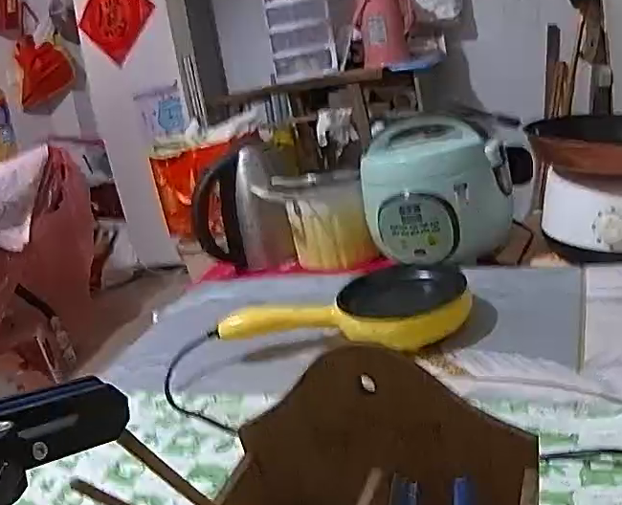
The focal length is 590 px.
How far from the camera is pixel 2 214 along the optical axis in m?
1.598

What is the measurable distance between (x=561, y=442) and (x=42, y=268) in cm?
182.9

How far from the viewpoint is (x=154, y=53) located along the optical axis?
7.614 ft

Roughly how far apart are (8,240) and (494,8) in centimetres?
189.9

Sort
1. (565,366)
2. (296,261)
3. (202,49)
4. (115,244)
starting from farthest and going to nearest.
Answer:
(115,244)
(202,49)
(296,261)
(565,366)

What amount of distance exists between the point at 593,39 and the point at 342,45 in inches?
36.66

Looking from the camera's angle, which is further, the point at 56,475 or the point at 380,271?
the point at 380,271

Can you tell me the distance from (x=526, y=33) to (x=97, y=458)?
7.040 feet

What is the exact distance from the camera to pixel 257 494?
0.272 metres

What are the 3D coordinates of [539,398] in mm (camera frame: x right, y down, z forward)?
(202, 128, 483)

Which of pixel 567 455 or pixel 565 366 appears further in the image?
pixel 565 366

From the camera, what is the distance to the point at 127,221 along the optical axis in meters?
2.752

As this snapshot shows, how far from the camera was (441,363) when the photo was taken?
1.900ft

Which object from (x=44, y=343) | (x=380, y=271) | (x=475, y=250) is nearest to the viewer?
(x=380, y=271)

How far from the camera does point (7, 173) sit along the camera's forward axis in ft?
5.399

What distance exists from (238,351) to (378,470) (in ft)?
1.519

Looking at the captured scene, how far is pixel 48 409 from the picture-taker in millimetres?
161

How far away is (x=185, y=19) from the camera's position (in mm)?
2345

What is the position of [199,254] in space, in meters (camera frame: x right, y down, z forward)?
(-0.390, 0.001, 2.035)

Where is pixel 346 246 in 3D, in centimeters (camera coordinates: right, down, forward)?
(5.7, -1.0, 93.7)

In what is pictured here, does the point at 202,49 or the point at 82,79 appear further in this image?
the point at 82,79

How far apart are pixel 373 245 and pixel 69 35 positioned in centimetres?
245.5

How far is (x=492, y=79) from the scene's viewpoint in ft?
7.272
